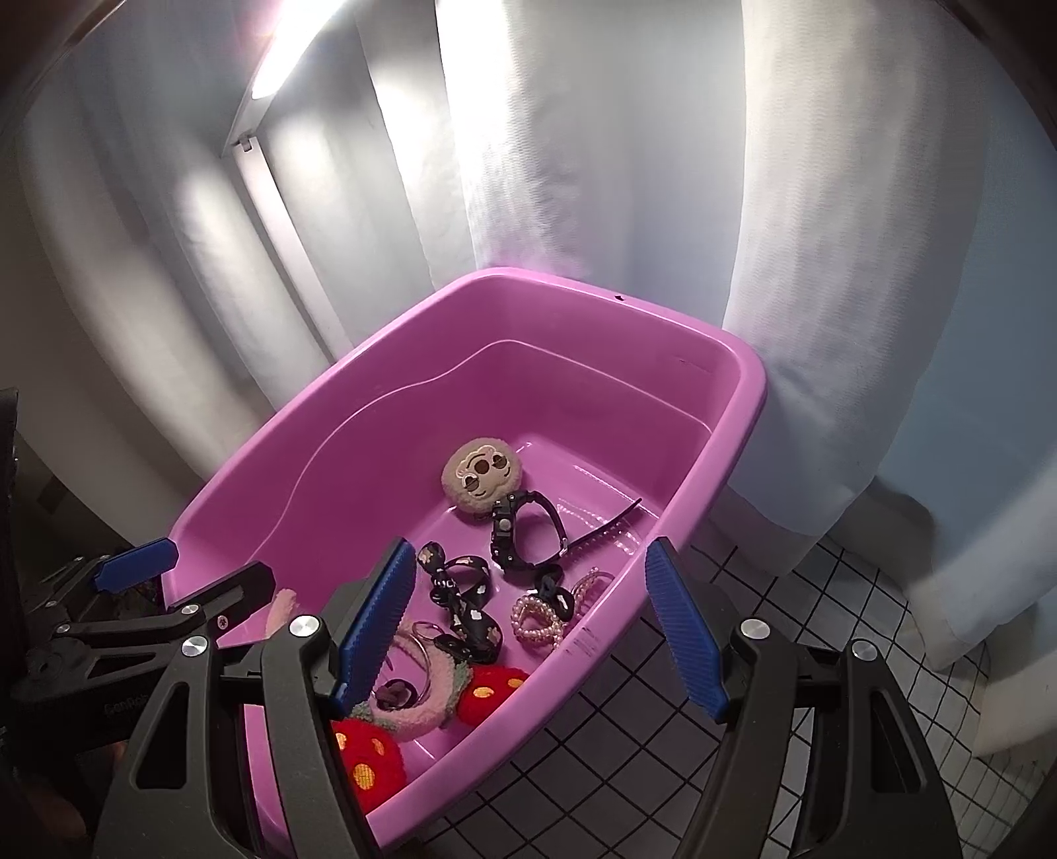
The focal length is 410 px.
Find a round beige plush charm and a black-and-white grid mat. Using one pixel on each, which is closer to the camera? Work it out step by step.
Round beige plush charm: at (481, 478), depth ≈ 36.1 cm
Black-and-white grid mat: at (657, 688), depth ≈ 26.2 cm
Depths: 26.2 < 36.1
Answer: black-and-white grid mat
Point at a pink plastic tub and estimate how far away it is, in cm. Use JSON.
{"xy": [370, 410], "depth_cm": 29.7}
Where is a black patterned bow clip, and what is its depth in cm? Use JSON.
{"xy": [458, 598], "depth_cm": 30.6}
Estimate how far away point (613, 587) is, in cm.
14.0
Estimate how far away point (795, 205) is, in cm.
12.3
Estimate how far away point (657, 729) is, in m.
0.242
